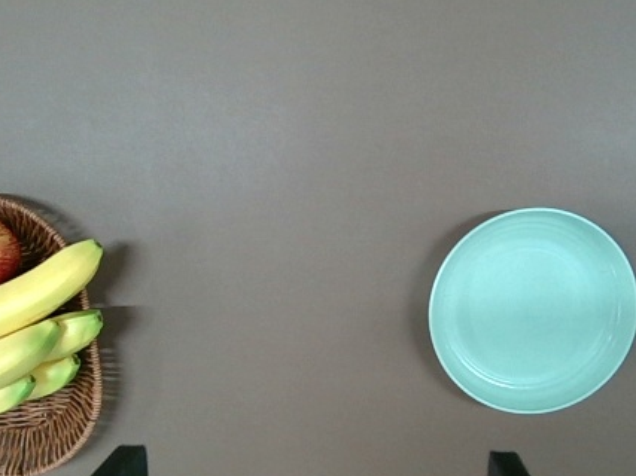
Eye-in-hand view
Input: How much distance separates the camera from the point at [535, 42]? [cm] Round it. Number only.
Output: 53
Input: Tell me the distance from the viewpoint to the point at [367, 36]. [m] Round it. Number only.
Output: 0.54
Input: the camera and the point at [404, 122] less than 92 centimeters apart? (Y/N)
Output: Y
